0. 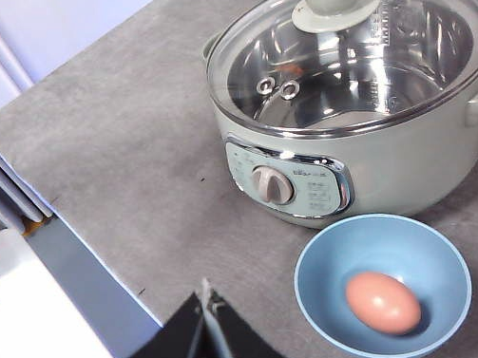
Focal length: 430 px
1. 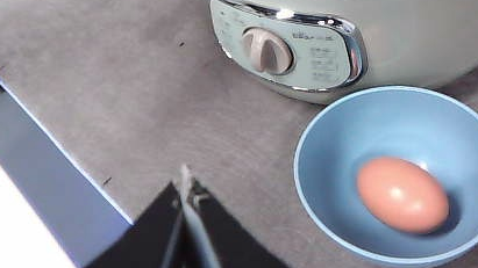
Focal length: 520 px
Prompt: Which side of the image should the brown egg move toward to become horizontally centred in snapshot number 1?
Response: Left

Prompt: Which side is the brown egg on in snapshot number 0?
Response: Right

